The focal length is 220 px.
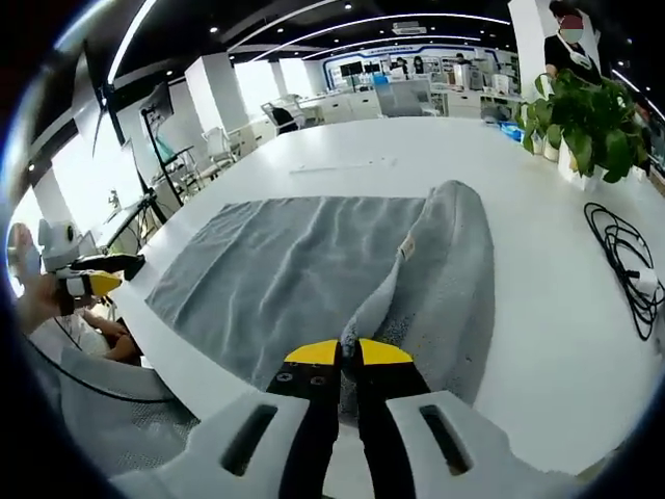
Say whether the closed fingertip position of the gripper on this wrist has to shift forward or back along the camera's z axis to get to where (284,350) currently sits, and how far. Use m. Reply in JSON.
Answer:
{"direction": "forward", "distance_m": 0.078}

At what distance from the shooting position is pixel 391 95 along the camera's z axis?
1.995 meters

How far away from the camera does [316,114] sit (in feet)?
9.142

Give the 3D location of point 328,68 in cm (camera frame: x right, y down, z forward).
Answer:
(-43.8, -556.2, 529.6)

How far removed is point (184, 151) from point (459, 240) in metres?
2.185

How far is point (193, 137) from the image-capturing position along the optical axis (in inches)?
132.18

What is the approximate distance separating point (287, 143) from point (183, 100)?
14.786 feet

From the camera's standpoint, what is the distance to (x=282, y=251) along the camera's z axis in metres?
0.328

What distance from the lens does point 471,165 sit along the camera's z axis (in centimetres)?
41.8

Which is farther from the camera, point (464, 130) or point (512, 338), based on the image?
point (464, 130)

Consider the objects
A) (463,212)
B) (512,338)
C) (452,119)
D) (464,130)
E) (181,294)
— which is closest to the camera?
(512,338)

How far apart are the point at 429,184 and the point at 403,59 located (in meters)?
6.445

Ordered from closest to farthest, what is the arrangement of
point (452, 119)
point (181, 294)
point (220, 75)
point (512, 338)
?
point (512, 338) < point (181, 294) < point (452, 119) < point (220, 75)

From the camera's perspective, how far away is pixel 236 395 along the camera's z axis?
6.80 inches

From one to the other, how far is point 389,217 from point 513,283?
206mm

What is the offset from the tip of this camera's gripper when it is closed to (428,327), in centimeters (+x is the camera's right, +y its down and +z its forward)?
(6.1, 1.5, 3.8)

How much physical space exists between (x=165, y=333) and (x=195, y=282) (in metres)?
0.110

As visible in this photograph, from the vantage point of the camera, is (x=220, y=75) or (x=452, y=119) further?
(x=220, y=75)

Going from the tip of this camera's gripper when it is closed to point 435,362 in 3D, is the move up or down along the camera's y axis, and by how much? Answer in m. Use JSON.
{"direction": "down", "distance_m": 0.037}

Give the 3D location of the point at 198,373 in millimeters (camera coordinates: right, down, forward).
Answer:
(-179, 162, 194)

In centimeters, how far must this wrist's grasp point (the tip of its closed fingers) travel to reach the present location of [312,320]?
11.4

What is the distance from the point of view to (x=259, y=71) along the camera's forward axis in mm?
4105

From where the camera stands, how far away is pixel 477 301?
17.3cm

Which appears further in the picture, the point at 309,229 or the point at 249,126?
the point at 249,126

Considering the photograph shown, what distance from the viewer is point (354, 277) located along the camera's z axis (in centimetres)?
26.2

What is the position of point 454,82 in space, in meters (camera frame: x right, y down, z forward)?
(2.089, -3.015, 2.874)

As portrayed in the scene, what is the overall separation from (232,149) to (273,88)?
2713mm
